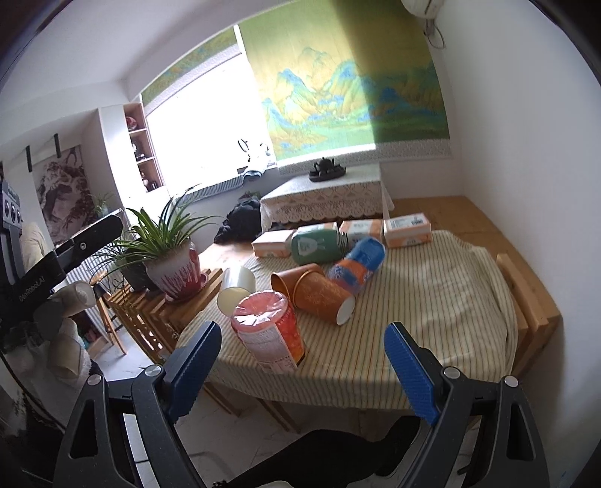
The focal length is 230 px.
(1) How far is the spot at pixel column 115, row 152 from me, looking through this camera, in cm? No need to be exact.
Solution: Depth: 169 cm.
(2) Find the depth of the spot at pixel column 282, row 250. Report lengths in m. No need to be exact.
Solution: Maybe 0.61 m.
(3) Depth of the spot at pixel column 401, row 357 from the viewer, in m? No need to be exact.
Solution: The camera is 0.09 m from the spot at pixel column 401, row 357.
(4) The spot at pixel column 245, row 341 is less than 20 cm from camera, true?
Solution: no
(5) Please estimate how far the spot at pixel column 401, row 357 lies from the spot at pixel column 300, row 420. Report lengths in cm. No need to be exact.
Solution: Looks like 98 cm.
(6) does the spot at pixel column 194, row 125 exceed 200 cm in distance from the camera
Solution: yes
